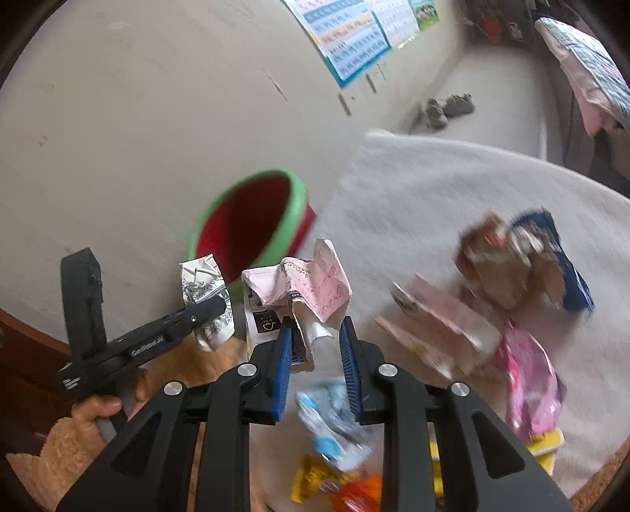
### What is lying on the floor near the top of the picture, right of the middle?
It is a pair of grey shoes.

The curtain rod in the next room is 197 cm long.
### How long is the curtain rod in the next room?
197 cm long

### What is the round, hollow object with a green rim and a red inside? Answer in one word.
Bin

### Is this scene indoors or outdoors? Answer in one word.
Indoors

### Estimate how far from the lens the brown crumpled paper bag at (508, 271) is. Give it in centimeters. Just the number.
13.8

